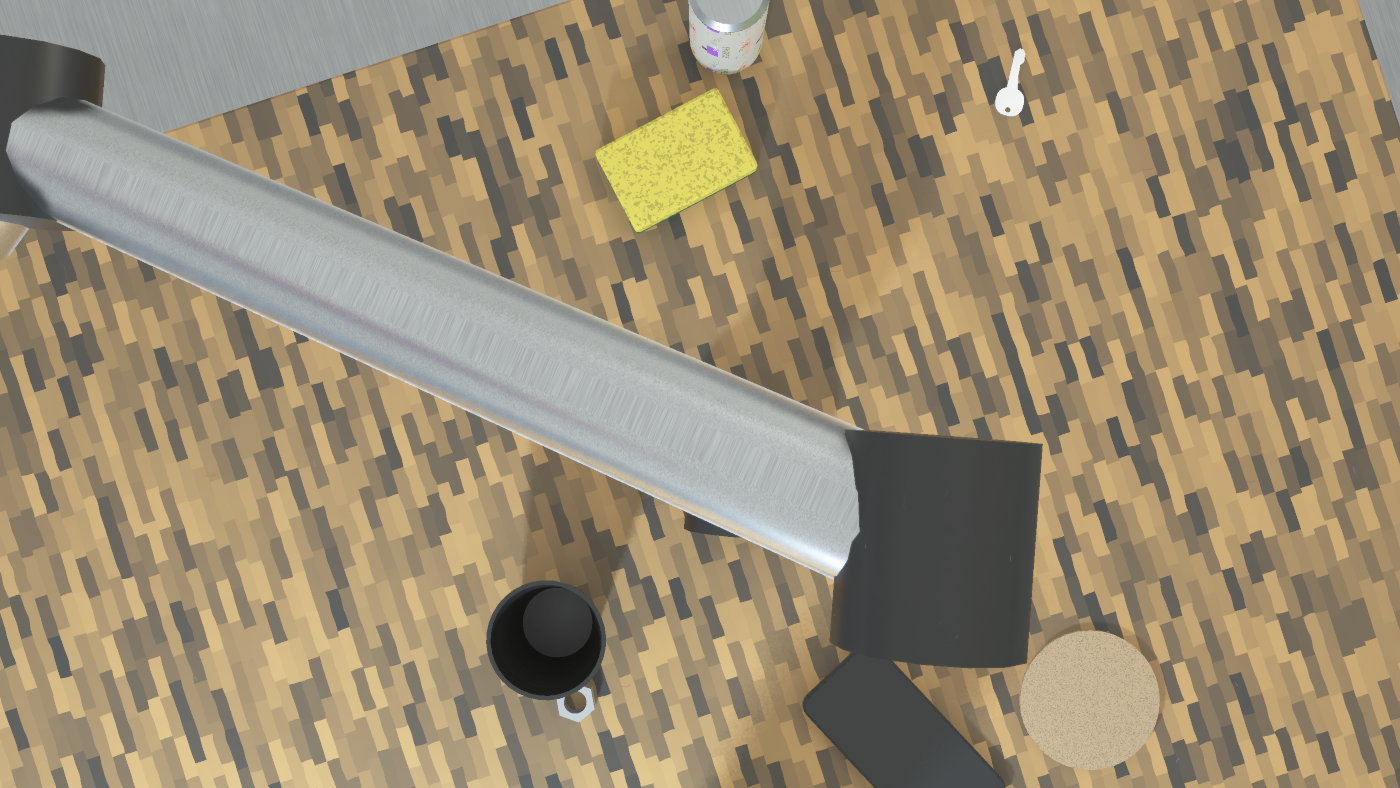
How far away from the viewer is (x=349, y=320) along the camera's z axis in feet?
2.006

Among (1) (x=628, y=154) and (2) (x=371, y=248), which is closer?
(2) (x=371, y=248)

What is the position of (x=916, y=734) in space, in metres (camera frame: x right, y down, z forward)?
(0.157, 0.247, 1.091)

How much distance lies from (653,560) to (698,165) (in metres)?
0.288

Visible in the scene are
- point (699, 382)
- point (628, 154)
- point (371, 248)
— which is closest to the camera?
point (699, 382)

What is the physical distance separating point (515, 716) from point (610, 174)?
40.0cm

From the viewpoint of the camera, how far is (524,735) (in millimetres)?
1099

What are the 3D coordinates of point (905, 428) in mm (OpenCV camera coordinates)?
(150, 25, 1100)

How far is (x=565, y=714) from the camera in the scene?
42.74 inches

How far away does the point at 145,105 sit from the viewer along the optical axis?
1960 millimetres

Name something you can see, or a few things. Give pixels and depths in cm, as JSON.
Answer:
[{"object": "nut", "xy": [580, 712], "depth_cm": 108.6}, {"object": "cup", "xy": [546, 640], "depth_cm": 109.5}]

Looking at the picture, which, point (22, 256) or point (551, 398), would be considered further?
point (22, 256)

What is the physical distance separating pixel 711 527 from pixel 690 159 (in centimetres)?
27.5

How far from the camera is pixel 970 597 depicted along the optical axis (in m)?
0.520

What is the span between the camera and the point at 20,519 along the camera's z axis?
110.0 cm

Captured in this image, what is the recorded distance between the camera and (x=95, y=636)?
1100mm

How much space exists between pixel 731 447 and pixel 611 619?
1.867 feet

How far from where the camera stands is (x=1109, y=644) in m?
1.095
